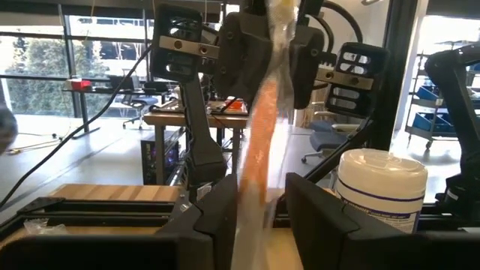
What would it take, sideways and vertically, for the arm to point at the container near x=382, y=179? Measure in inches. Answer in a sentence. Depth aside, aligning with the container near x=382, y=179 needs a move of 6.3 inches to the right and 3.6 inches down.
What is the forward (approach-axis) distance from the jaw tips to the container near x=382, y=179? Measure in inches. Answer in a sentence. In the pointing direction, the distance still to close between the jaws and the container near x=382, y=179 is 6.3 inches.
